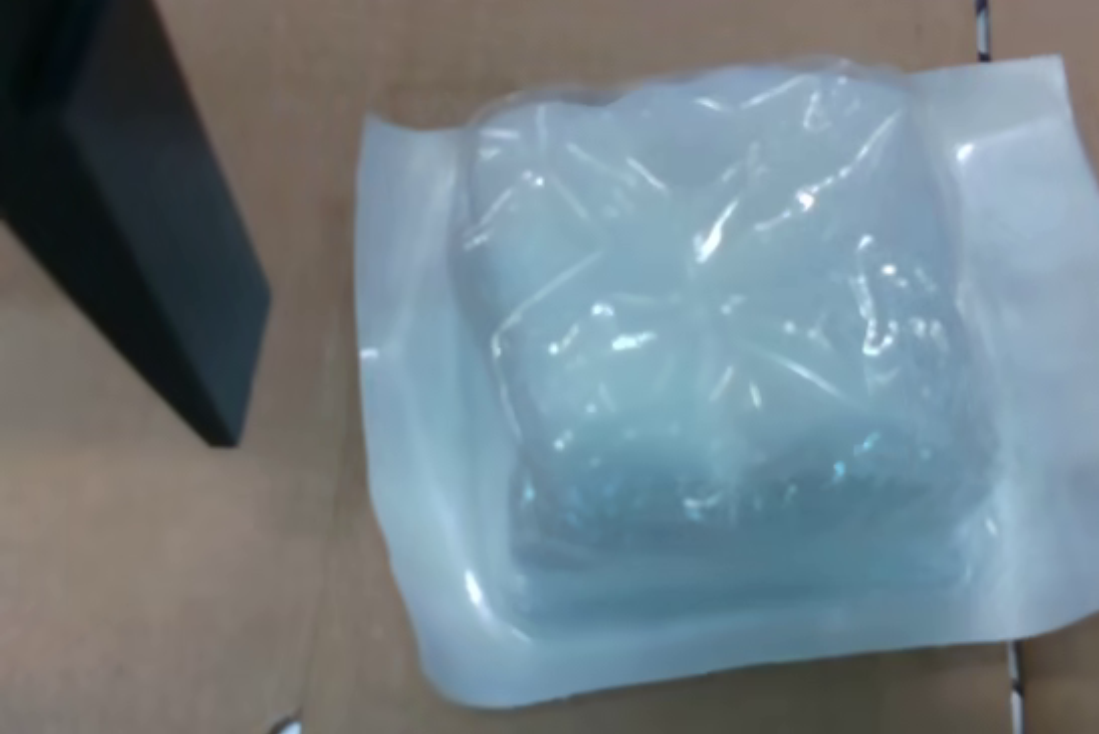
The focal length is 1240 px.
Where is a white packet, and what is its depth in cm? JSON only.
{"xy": [949, 485], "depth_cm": 12.5}
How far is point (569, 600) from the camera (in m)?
0.13
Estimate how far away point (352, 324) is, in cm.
14.6
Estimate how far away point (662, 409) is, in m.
0.12
